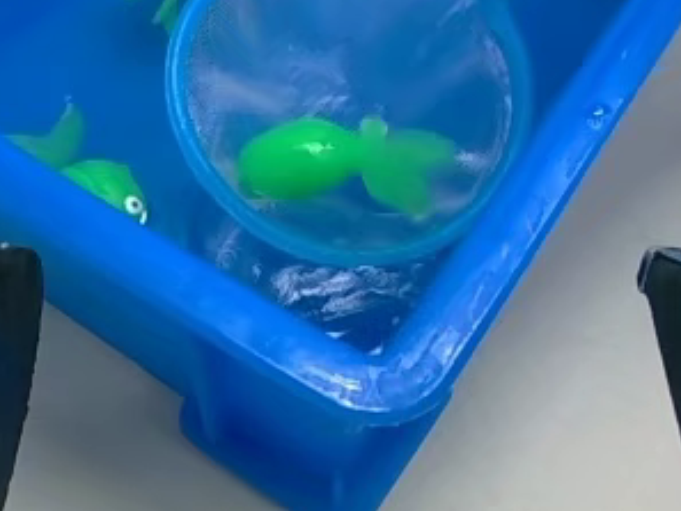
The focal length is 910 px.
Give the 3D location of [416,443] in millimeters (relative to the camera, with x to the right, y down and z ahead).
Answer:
(15, 39, 186)

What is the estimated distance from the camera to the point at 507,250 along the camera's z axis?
14.3 centimetres

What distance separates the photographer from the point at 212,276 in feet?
0.440

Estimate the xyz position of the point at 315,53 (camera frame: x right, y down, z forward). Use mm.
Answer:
(-6, -44, 204)

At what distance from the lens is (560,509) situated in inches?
7.90

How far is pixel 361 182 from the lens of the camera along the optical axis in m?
0.192

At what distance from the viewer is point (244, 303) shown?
0.434ft

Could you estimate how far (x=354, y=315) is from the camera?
7.80 inches

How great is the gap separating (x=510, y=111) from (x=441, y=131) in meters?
0.016

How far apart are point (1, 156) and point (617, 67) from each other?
0.107 metres

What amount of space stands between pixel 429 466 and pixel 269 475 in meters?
0.040

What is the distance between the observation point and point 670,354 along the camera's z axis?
98 mm

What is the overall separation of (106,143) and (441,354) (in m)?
0.120

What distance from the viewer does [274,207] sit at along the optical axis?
18.9 cm

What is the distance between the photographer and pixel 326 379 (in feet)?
0.420

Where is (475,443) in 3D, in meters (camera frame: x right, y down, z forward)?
(0.031, 0.043, 0.207)
